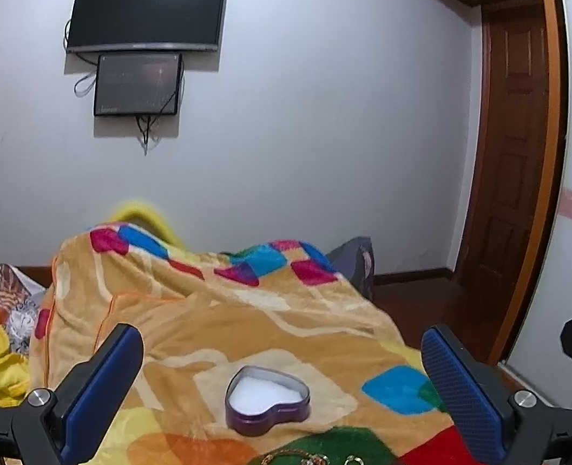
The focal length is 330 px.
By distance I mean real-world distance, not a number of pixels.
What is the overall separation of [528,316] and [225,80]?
5.589ft

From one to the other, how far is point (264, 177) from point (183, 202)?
1.385ft

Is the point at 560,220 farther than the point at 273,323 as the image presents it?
Yes

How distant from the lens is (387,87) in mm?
1728

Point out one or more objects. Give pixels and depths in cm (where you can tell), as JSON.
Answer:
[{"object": "smaller screen", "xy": [138, 84], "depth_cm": 127.1}, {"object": "small silver ring", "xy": [353, 464]}, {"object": "patterned blanket", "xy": [227, 328], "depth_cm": 50.4}, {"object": "dark television", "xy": [147, 10], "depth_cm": 116.9}, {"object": "heart-shaped purple tin", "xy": [268, 399], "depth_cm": 36.7}]

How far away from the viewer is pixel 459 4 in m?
1.704

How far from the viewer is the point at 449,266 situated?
2275 millimetres

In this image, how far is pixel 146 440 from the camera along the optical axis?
25.9 cm

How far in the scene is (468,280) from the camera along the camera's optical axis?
2.078 metres

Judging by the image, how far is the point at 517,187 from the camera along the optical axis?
166.3cm

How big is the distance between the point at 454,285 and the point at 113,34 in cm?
259.8

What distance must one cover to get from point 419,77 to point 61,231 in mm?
2197

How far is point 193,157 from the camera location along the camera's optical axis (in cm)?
152.6

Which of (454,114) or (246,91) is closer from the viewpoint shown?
(246,91)

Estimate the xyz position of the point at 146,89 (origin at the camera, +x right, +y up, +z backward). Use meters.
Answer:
(-0.616, 0.635, -1.291)

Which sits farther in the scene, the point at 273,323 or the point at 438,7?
the point at 438,7

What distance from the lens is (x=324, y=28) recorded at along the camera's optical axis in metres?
1.519

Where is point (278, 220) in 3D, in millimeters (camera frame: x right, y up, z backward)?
(-40, 66, -1761)
